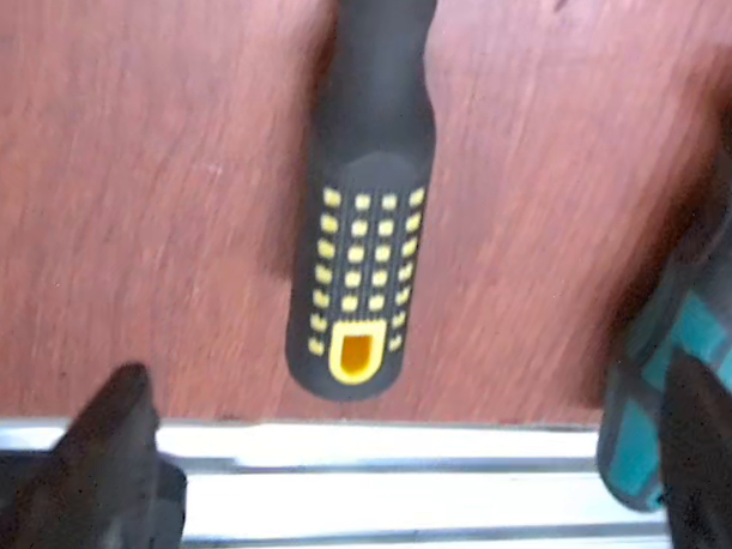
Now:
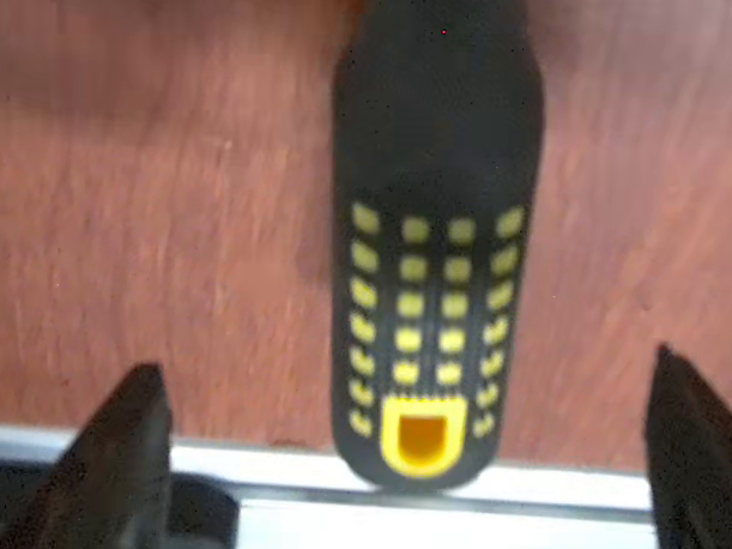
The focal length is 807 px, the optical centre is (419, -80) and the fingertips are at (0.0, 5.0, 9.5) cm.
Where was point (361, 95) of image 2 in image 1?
[329, 123]
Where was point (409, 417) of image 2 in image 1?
[349, 337]
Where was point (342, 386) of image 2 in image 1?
[305, 321]
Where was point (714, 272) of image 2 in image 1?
[538, 254]
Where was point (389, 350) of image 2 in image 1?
[340, 288]
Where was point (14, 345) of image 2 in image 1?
[30, 343]
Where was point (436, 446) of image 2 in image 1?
[365, 358]
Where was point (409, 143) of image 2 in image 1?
[359, 149]
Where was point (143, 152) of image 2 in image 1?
[159, 177]
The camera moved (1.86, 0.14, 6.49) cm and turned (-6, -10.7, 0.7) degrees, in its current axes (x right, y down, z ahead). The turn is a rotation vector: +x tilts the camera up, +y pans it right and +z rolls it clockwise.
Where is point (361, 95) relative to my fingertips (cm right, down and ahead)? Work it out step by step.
Same point in image 1: (329, 123)
Lens distortion: small
With the camera's turn undone = (329, 123) rotated by (6, 10.7, -0.7) degrees = (483, 35)
Disparity in x = 483 - 361 = 122 px
Pixels from centre = 483 - 419 = 64 px
Depth = (focal length * move right - pixels from centre * move ahead) / disparity = (807 * 1.86 - 64 * 6.49) / 122 = (1501.02 - 415.36) / 122 = 1085.66 / 122 = 8.9 cm
Right of the camera = (x - centre x) * depth / focal length = (361 - 419) * 8.9 / 807 = -0.6 cm
Down from the camera = (y - centre y) * depth / focal length = (95 - (-80)) * 8.9 / 807 = 1.9 cm
From the fingertips = (right, down, depth) - fingertips = (-0.6, 1.9, 8.9) - (0.0, 5.0, 9.5) = (-0.6, -3.1, -0.6) cm
Is that point where the fingertips would close? no
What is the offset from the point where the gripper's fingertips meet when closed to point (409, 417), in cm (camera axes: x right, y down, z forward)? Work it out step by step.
Same point in image 1: (349, 337)
Lens distortion: small
With the camera's turn undone = (349, 337) rotated by (6, 10.7, -0.7) degrees = (504, 235)
Disparity in y = 235 - 417 = -182 px
Pixels from centre = 235 - (-80) = 315 px
Depth = (focal length * move down - pixels from centre * move ahead) / disparity = (807 * 0.14 - 315 * 6.49) / (-182) = (112.98 - 2044.35) / (-182) = -1931.37 / (-182) = 10.6 cm
Right of the camera: about -0.1 cm
Down from the camera: about 6.1 cm
From the fingertips = (right, down, depth) - fingertips = (-0.1, 6.1, 10.6) - (0.0, 5.0, 9.5) = (-0.1, 1.1, 1.1) cm
Is that point where the fingertips would close? maybe
